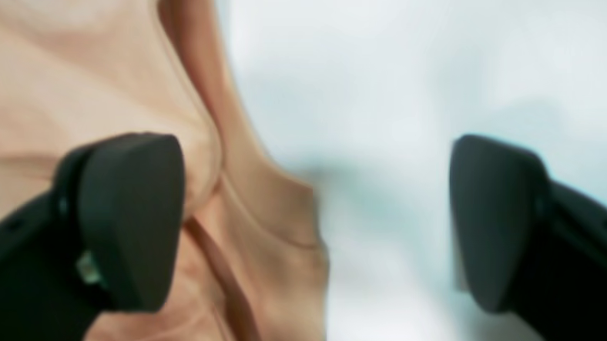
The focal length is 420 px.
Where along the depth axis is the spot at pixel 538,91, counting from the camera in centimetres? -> 11.1cm.
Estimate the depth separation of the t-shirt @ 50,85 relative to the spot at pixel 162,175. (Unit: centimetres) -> 4.9cm.
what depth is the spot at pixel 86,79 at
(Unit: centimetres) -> 13.5cm.
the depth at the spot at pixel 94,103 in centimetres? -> 13.5cm.
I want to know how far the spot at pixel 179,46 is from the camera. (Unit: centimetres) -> 14.5cm.
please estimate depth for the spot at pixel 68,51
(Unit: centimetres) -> 13.6cm.
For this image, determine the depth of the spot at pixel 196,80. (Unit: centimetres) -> 14.5cm.
